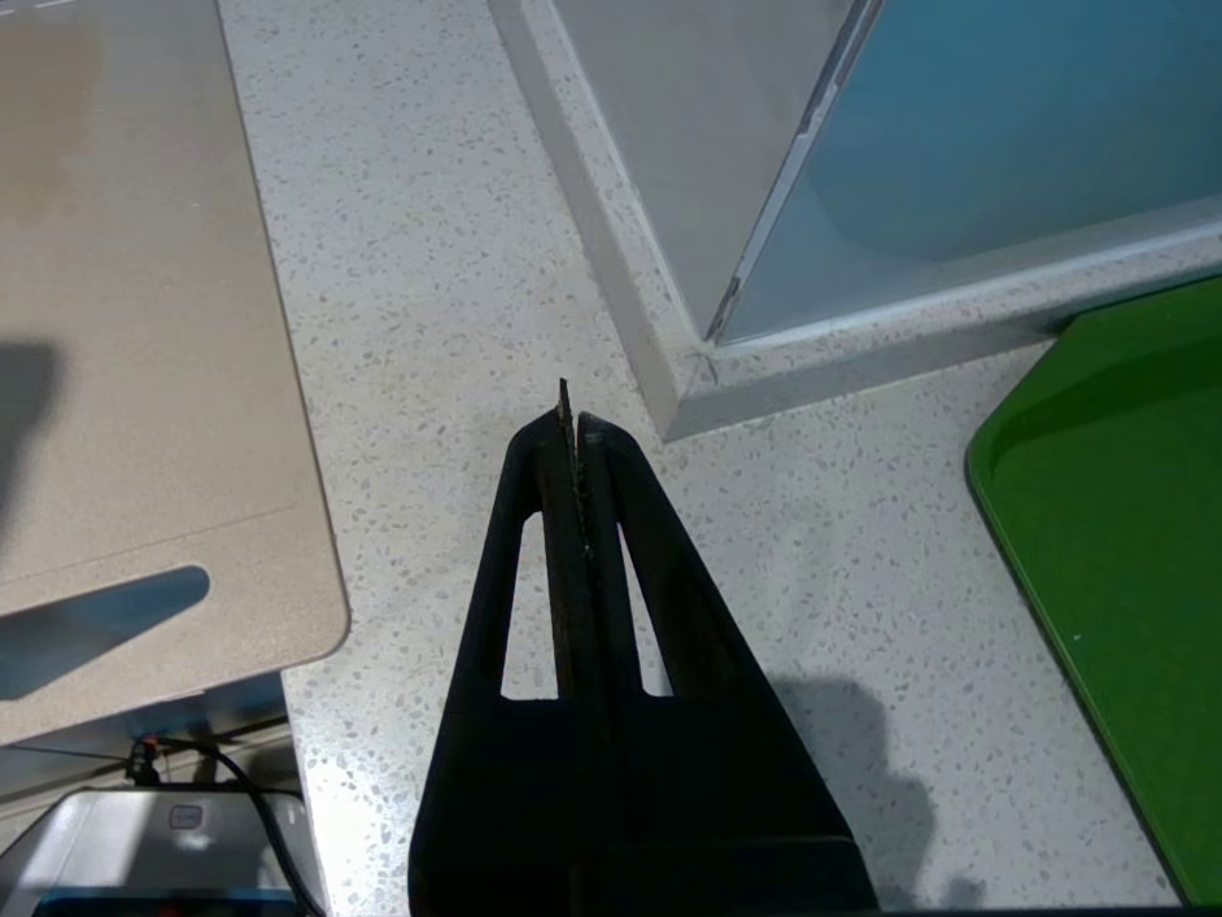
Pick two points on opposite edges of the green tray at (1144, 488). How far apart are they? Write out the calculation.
Physical span ~ 20.6 cm
Opposite edges: (1144, 297), (1144, 820)
Span in pixels = 820 - 297 = 523 px
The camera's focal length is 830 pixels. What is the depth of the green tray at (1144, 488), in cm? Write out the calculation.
Distance from the camera = focal length * physical span / span in pixels = 830 * 20.6 / 523 = 32.7 cm
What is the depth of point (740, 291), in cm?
28.6
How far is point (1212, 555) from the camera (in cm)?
31.4
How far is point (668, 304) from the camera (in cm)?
31.5
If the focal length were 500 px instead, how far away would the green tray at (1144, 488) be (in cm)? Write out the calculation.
Distance from the camera = focal length * physical span / span in pixels = 500 * 20.6 / 523 = 19.7 cm
